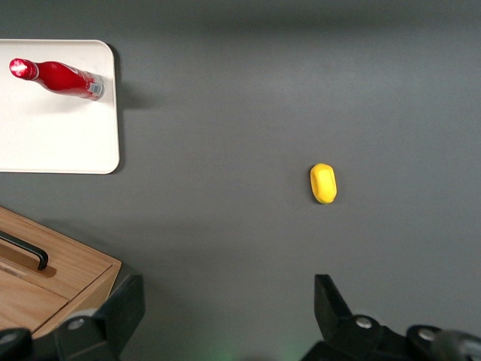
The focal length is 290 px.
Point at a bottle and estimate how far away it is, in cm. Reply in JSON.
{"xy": [58, 78], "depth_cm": 46.5}
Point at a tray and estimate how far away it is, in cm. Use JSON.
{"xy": [54, 133], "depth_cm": 60.7}
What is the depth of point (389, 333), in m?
0.10
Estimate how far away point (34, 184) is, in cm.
62.8
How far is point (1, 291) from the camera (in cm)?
44.1
